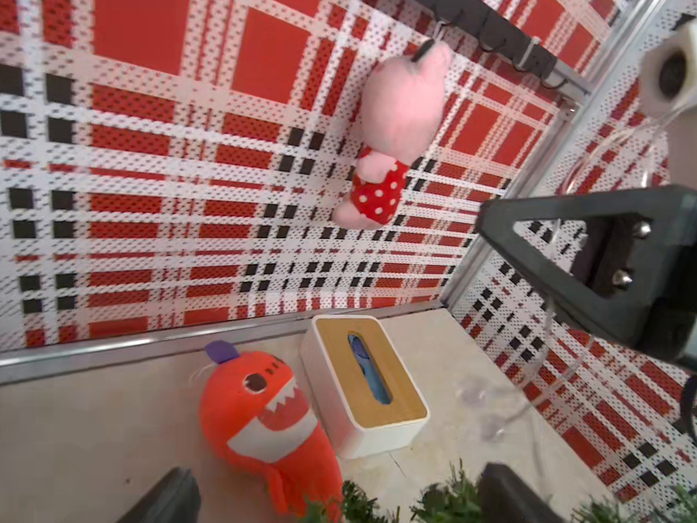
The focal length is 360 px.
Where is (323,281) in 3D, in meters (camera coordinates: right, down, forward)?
(-0.046, 0.035, 0.661)

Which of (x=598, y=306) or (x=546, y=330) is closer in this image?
(x=598, y=306)

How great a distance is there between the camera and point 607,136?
65.6cm

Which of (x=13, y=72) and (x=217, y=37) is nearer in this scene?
(x=13, y=72)

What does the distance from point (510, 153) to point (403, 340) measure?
0.38 meters

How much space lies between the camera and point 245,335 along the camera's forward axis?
0.55 metres

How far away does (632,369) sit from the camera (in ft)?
2.07

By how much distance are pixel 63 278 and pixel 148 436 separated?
19.2 cm

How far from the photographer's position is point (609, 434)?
65.6 cm

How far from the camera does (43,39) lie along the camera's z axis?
27.4 cm

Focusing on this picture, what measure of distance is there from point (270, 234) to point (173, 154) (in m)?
0.18

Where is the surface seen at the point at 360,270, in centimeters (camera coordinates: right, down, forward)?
(2.2, 1.7, 69.2)

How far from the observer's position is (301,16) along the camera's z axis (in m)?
0.36

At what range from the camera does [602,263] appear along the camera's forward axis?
0.19 metres

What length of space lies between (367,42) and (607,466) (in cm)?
76.5

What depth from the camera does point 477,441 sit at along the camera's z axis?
0.56 meters

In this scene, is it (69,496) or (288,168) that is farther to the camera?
(288,168)

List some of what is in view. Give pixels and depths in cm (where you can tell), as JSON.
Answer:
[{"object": "string light", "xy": [495, 427]}, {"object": "tissue box", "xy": [362, 384], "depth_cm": 47.3}, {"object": "orange plush", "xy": [266, 423], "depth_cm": 34.5}]
